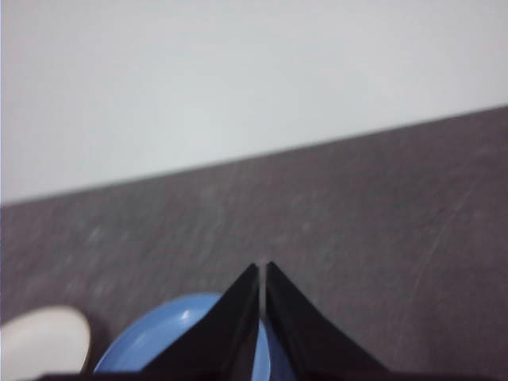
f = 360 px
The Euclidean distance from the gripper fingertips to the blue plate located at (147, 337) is 0.360 m.
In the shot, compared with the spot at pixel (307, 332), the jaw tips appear higher.
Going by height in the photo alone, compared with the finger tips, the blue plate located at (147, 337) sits lower.
